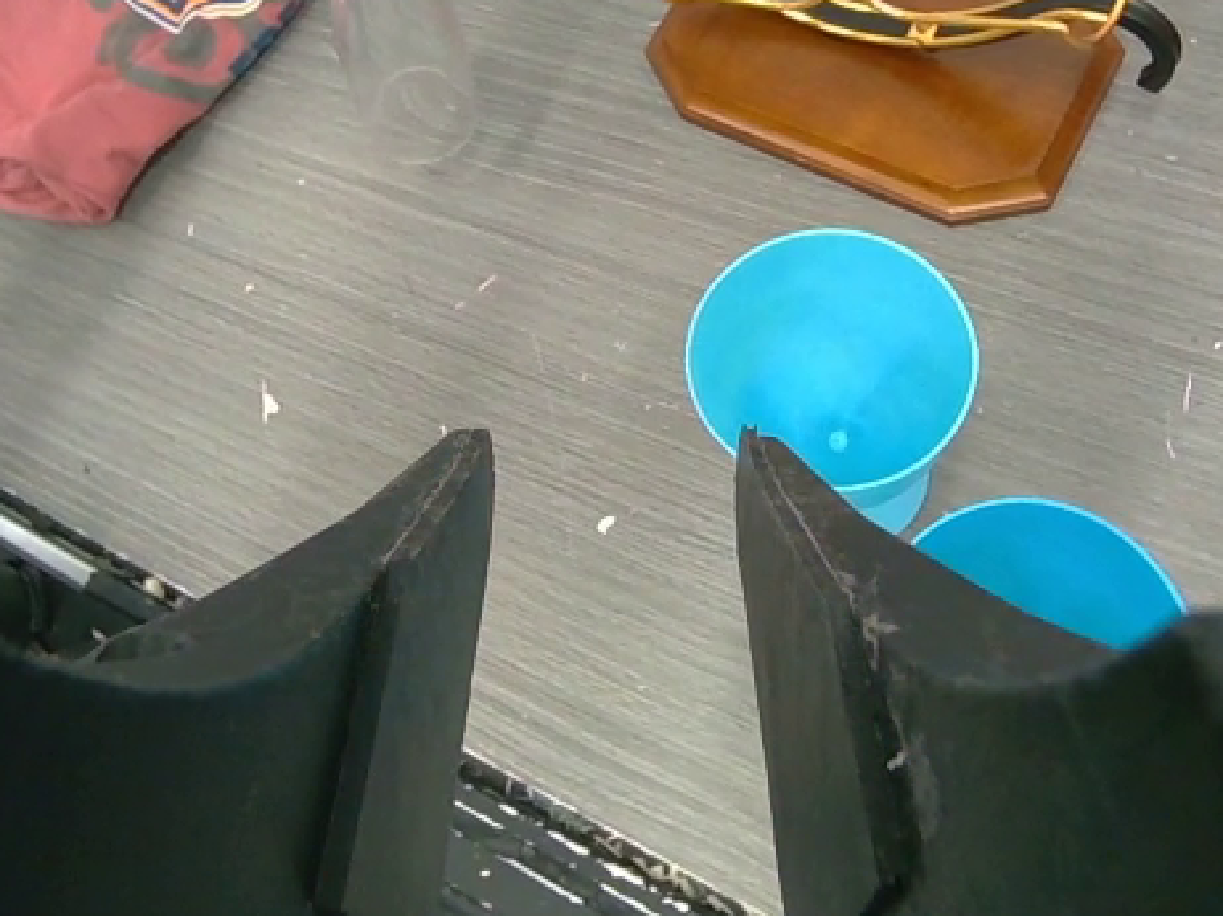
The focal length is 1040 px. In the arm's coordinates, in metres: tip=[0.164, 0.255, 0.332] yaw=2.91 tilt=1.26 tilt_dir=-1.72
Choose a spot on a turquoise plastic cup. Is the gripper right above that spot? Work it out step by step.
Turquoise plastic cup: pixel (832, 345)
Spot straight below the gripper: (795, 645)
Offset right in the image ≈ 0.028 m
Offset up in the image ≈ 0.096 m
Image right, in the arm's axes = (cos(yaw), sin(yaw)) = (cos(2.91), sin(2.91)) = (-0.973, 0.230)
Image up, in the arm's axes = (-sin(yaw), cos(yaw)) = (-0.230, -0.973)
Move = offset right × image right + offset up × image up = 0.028 × (-0.973, 0.230) + 0.096 × (-0.230, -0.973) = (-0.049, -0.087) m
New position = tip + move = (0.164, 0.255) + (-0.049, -0.087) = (0.115, 0.168) m
Distance to move = √((-0.049)² + (-0.087)²) = 0.100 m
Lined up (within 0.02 m)? 0.100 ≥ 0.02, so no
